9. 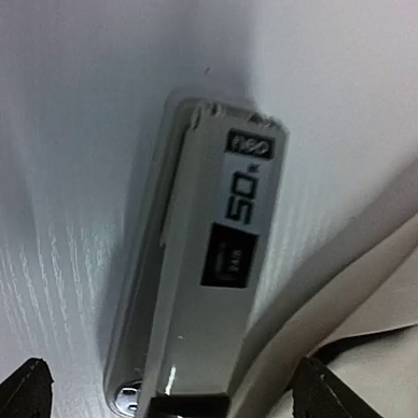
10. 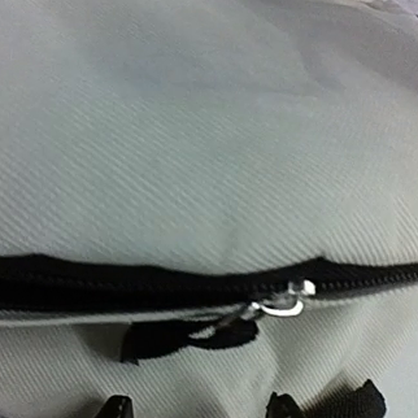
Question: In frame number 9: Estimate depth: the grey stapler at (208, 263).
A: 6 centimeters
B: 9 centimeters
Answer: B

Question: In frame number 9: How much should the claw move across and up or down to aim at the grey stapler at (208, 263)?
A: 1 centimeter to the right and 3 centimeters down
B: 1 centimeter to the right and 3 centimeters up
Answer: B

